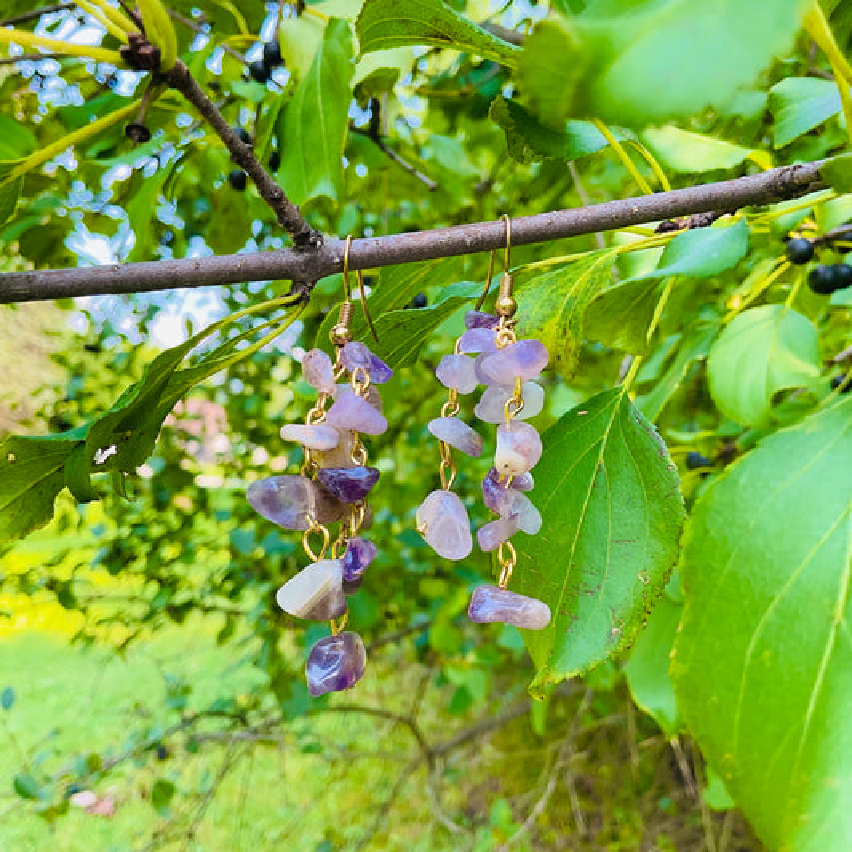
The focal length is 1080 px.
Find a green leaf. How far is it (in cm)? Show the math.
Location: (600, 534)
Edge pixels: (574, 675), (622, 387)
Apparent size = sqrt((622 - 574)**2 + (675 - 387)**2) = 292 px
Physical size ~ 5.0 cm
Depth = focal length * physical size / apparent size = 1080 * 5.0 / 292 = 18.5 cm
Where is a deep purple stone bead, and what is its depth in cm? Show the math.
Location: (507, 608)
Edge pixels: (470, 600), (550, 617)
Apparent size = sqrt((550 - 470)**2 + (617 - 600)**2) = 82 px
Physical size ~ 1.3 cm
Depth = focal length * physical size / apparent size = 1080 * 1.3 / 82 = 17.1 cm
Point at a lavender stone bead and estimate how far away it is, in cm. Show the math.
Location: (293, 501)
Edge pixels: (246, 493), (342, 510)
Apparent size = sqrt((342 - 246)**2 + (510 - 493)**2) = 97 px
Physical size ~ 1.5 cm
Depth = focal length * physical size / apparent size = 1080 * 1.5 / 97 = 16.7 cm
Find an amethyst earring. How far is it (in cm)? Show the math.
Location: (331, 496)
Edge pixels: (318, 694), (347, 237)
Apparent size = sqrt((347 - 318)**2 + (694 - 237)**2) = 458 px
Physical size ~ 7.3 cm
Depth = focal length * physical size / apparent size = 1080 * 7.3 / 458 = 17.2 cm
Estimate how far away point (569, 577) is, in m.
0.182
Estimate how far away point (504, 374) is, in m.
0.172
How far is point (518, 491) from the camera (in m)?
0.176
